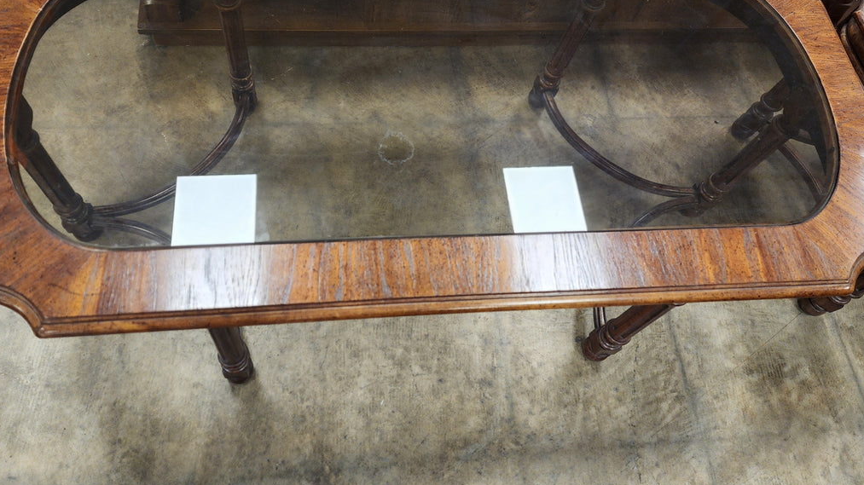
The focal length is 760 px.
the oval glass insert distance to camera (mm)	1066
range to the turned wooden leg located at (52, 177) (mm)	912
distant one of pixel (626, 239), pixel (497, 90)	pixel (497, 90)
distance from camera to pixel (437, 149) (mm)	1024
